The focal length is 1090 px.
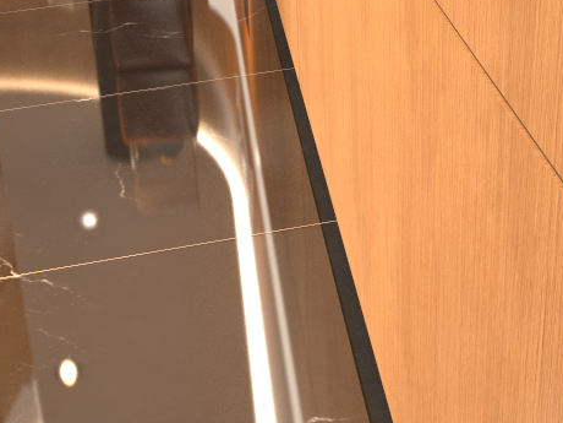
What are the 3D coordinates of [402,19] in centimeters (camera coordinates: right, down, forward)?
(17, -26, 149)

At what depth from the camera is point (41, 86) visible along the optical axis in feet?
11.6

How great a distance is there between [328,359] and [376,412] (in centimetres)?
18

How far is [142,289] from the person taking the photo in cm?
246

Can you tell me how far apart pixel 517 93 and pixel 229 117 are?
7.63 feet

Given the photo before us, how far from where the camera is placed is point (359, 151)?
2033 millimetres

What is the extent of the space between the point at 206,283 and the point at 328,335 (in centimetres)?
34

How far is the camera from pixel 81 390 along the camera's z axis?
216 cm

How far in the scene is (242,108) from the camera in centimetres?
332

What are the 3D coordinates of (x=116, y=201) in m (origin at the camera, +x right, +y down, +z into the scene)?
(-0.43, -0.03, 2.83)

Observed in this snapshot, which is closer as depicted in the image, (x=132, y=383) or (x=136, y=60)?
(x=132, y=383)

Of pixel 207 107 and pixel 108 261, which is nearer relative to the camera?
pixel 108 261

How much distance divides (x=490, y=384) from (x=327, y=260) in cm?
137

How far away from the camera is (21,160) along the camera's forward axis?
3064mm

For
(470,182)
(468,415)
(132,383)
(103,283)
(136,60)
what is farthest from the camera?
(136,60)

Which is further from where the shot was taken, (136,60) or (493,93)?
(136,60)

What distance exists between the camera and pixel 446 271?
1.35 m

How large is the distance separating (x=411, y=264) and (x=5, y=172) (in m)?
1.72

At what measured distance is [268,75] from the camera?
3.54 meters

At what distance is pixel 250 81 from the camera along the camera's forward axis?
11.5ft

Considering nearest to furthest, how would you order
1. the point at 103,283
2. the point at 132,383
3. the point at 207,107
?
the point at 132,383 < the point at 103,283 < the point at 207,107

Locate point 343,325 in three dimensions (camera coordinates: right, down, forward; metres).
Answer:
(0.13, 0.24, 2.32)

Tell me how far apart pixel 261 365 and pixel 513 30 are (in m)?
1.35
